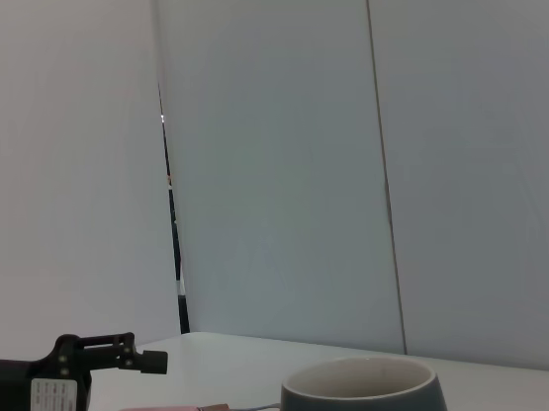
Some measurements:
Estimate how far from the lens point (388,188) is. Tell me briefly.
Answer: Maybe 0.685 meters.
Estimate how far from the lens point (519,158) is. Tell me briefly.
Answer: Maybe 0.575 meters.
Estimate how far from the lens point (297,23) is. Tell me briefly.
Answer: Maybe 0.752 meters.
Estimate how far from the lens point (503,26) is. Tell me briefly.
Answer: Maybe 0.573 meters.
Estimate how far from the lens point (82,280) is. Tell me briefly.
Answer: Maybe 0.841 meters.
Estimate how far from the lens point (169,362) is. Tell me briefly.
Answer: Maybe 0.765 meters.
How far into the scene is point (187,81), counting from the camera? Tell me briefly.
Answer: The camera is 0.917 meters from point (187,81).
